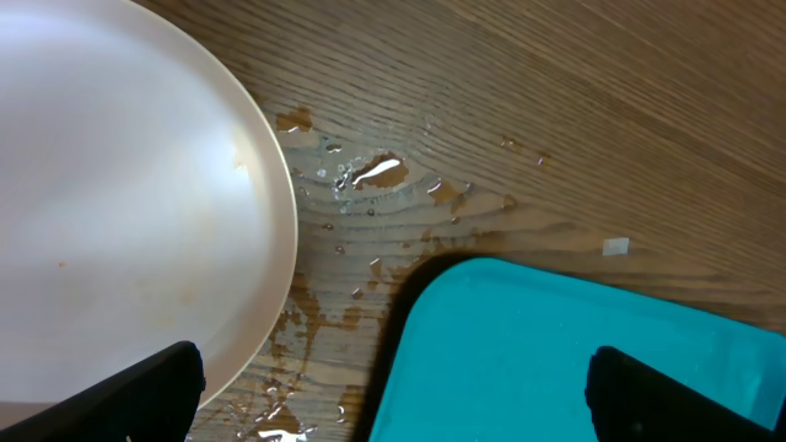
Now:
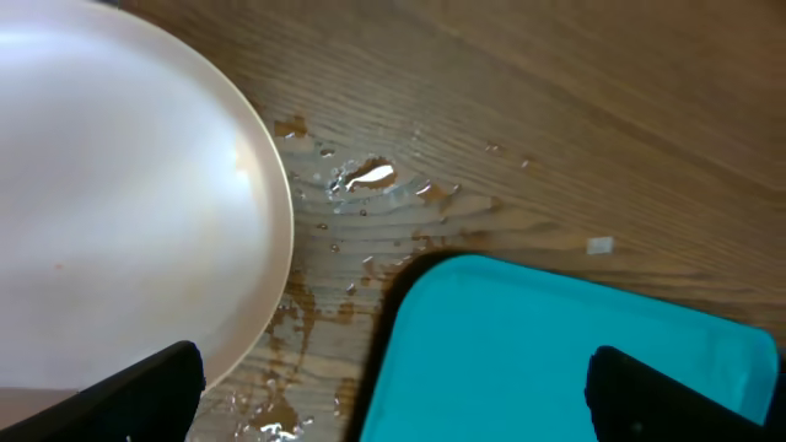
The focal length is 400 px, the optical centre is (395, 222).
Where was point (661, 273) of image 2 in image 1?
[677, 274]
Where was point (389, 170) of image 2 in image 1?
[397, 164]
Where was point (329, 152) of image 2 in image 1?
[336, 148]
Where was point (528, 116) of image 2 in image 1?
[546, 109]
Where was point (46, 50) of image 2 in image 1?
[22, 33]
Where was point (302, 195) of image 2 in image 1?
[306, 193]
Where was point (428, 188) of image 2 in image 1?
[438, 186]
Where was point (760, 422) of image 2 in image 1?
[770, 426]
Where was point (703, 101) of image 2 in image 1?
[728, 95]
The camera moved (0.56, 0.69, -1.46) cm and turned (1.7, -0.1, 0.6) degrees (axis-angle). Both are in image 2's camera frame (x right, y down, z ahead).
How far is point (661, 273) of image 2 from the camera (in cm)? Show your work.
Same point in image 1: (677, 274)
Lens distortion: small
Corrected for the turn = (677, 274) rotated by (-1.7, 0.1, -0.6) degrees = (680, 283)
Disparity in x = 680 - 661 = 19 px
Pixels from centre = 680 - 395 = 285 px
Depth = (focal length * move right - pixels from centre * move ahead) / disparity = (400 * 0.56 - 285 * (-1.46)) / 19 = (224 - (-416.1)) / 19 = 640.1 / 19 = 33.7 cm
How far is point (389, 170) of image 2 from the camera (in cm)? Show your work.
Same point in image 1: (397, 164)
Lens distortion: small
Corrected for the turn = (397, 164) rotated by (-1.7, 0.1, -0.6) degrees = (397, 176)
Disparity in x = 397 - 389 = 8 px, too small to triangulate
Depth by eye ≈ 24.1 cm
